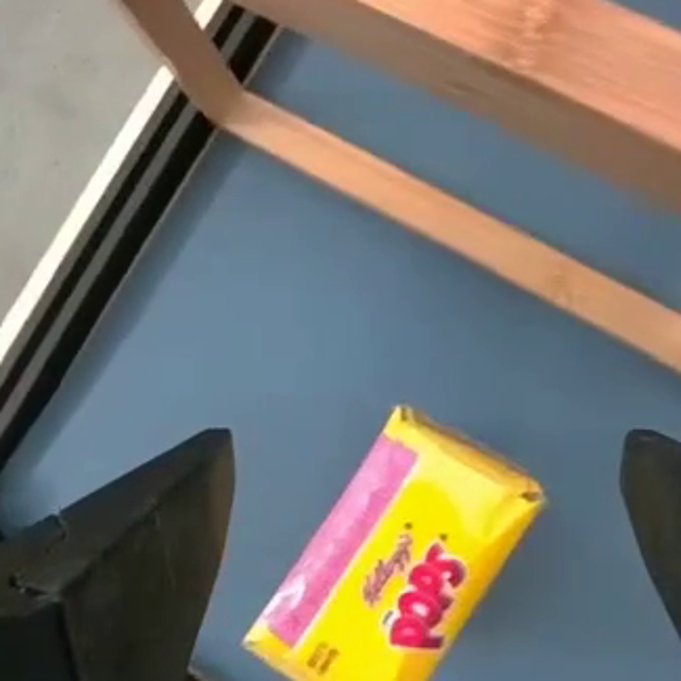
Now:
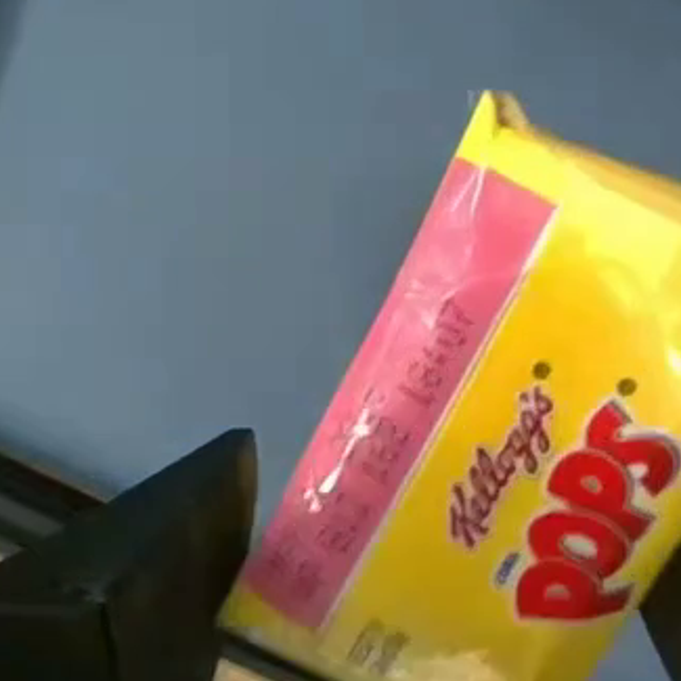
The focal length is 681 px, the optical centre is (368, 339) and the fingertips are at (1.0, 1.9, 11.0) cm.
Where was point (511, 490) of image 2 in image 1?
[391, 580]
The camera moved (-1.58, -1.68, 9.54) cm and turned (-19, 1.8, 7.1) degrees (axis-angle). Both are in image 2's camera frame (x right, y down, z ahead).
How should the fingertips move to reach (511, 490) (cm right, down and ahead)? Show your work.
Match in image 1: (391, 580)
Lens distortion: small
Corrected for the turn = (391, 580) rotated by (19, -1.8, -7.1) degrees = (383, 342)
Parallax in y = 342 - 490 = -148 px
Pixels from centre = 342 - 339 = 3 px
Depth = (focal length * move down - pixels from centre * move ahead) / parallax = (681 * (-1.68) - 3 * 9.54) / (-148) = (-1144.08 - 28.62) / (-148) = -1172.7 / (-148) = 7.9 cm
Right of the camera = (x - centre x) * depth / focal length = (511 - 368) * 7.9 / 681 = 1.7 cm
Down from the camera = (y - centre y) * depth / focal length = (490 - 339) * 7.9 / 681 = 1.8 cm
From the fingertips = (right, down, depth) - fingertips = (1.7, 1.8, 7.9) - (1.0, 1.9, 11.0) = (0.7, -0.1, -3.1) cm
Between the fingers? maybe
